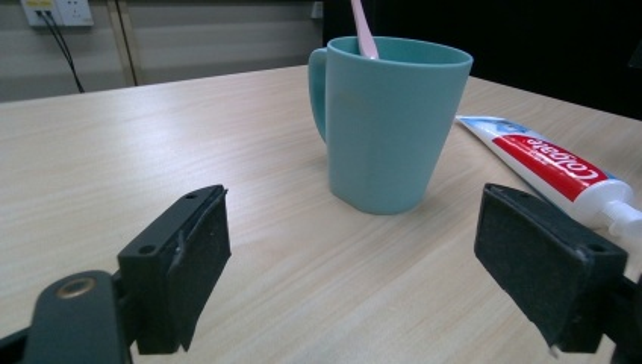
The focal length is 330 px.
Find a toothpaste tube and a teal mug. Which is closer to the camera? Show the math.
Toothpaste tube: pixel (560, 172), depth ~ 23.4 cm
Teal mug: pixel (386, 120), depth ~ 18.1 cm
Depths: 18.1 < 23.4
Closer: teal mug
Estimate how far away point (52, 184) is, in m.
0.23
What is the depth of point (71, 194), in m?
0.22
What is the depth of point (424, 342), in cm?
14.7
